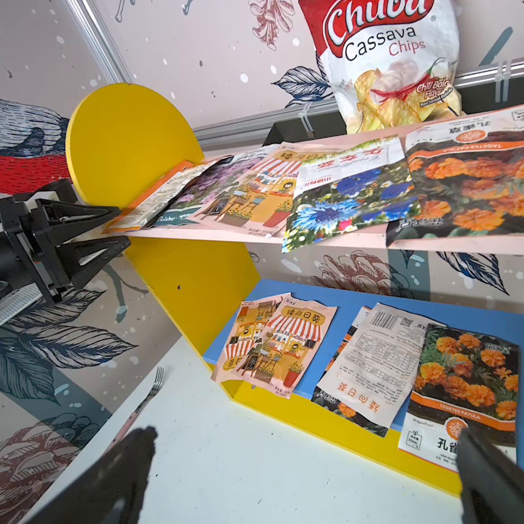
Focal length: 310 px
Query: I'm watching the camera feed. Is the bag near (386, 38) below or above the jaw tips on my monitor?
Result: The bag near (386, 38) appears above the jaw tips in the photo.
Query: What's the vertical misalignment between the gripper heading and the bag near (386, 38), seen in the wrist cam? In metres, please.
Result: 0.148 meters up relative to the gripper axis.
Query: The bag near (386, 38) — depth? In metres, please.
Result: About 0.358 meters.
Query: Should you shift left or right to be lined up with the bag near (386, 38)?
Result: right
